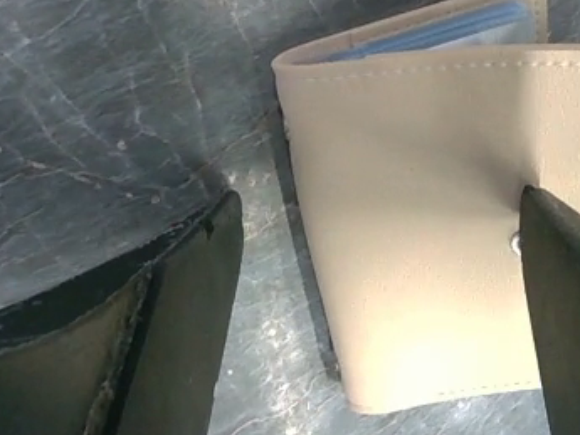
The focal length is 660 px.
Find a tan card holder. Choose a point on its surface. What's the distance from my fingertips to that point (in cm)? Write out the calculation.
Where the fingertips would meet: pixel (377, 210), depth ≈ 14.9 cm
Tan card holder: pixel (427, 222), depth ≈ 15.3 cm
Forward = object depth − fingertip depth = 15.3 − 14.9 = 0.4 cm
Right of the fingertips ≈ 1.2 cm
Down from the fingertips ≈ 0.3 cm
Distance = √(forward² + right² + down²) = √(0.4² + 1.2² + 0.3²) = 1.3 cm
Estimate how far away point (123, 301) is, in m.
0.09
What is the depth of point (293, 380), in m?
0.18
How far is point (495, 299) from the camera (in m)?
0.16
